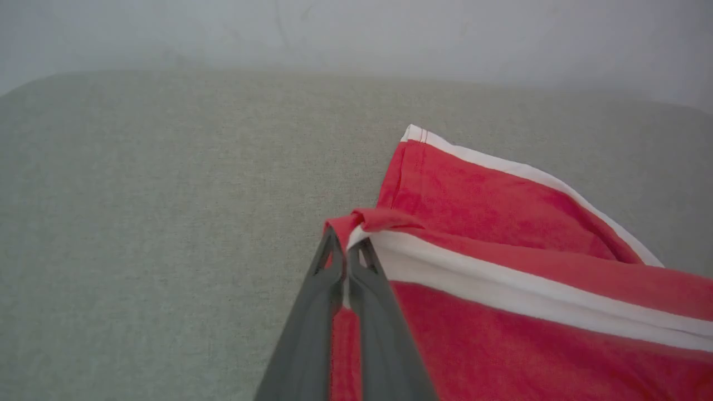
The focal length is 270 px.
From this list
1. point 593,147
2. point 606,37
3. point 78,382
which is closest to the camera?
point 78,382

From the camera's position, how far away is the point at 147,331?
162mm

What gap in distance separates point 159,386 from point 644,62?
80.4cm

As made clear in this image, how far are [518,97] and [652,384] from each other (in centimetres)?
32.2

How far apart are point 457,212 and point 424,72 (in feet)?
1.059

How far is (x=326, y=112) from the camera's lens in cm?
27.5

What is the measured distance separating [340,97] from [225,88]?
0.379ft

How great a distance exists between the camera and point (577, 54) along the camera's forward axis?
45.0 cm

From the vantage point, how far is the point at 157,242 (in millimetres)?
187

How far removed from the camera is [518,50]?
0.433 metres

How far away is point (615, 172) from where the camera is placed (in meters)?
0.308

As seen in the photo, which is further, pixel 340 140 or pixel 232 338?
pixel 340 140

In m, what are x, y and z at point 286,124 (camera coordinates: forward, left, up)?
(0.258, 0.065, 0.065)

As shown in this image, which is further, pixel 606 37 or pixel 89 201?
pixel 606 37

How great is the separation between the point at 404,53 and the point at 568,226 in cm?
32.8

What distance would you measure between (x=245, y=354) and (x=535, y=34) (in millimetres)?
541

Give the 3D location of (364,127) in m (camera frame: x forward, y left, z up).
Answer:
(0.271, -0.009, 0.066)

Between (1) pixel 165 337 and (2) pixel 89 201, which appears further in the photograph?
(2) pixel 89 201

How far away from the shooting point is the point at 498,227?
0.713ft

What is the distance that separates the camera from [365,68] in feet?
1.429

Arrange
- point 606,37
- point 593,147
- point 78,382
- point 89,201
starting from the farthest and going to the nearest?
point 606,37
point 593,147
point 89,201
point 78,382

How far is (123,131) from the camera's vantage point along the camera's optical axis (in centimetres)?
22.9

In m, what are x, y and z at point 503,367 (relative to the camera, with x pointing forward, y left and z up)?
(0.161, -0.089, -0.104)
